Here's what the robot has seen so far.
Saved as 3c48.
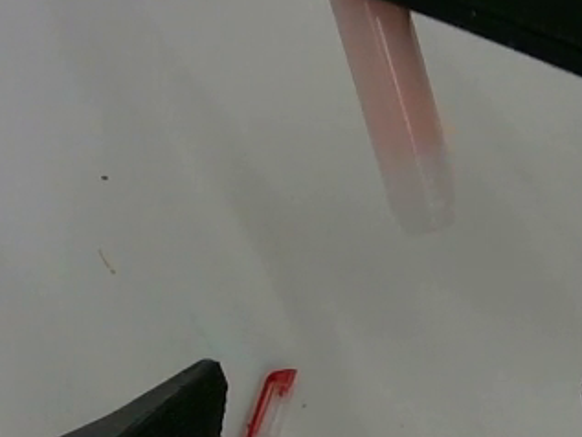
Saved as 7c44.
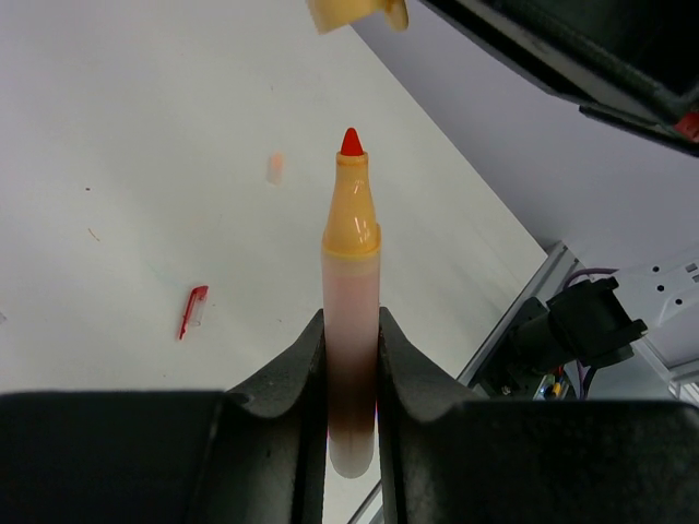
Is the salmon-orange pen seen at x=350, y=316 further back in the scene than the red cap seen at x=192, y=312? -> No.
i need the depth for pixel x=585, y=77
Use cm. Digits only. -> 7.4
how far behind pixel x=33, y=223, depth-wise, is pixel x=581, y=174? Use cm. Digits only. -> 37.6
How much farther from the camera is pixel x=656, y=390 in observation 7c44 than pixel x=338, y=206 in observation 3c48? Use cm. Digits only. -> 28.8
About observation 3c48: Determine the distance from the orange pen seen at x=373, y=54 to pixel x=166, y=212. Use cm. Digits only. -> 22.6
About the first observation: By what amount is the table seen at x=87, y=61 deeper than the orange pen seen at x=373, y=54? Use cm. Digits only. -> 24.6
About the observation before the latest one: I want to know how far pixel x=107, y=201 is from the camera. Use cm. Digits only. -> 35.3
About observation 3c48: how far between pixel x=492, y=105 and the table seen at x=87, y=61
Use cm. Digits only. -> 24.7
